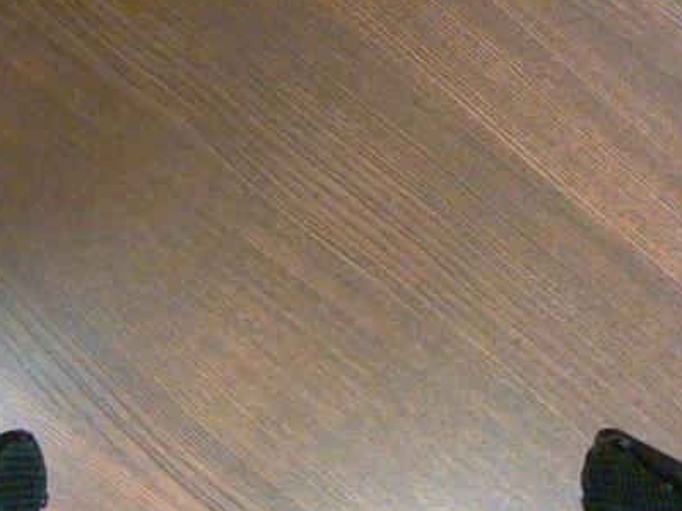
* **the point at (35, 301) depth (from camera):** 31 cm
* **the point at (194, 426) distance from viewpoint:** 32 cm
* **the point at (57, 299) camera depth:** 31 cm
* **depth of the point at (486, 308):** 32 cm
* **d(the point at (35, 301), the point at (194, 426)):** 12 cm
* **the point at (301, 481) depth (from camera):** 32 cm
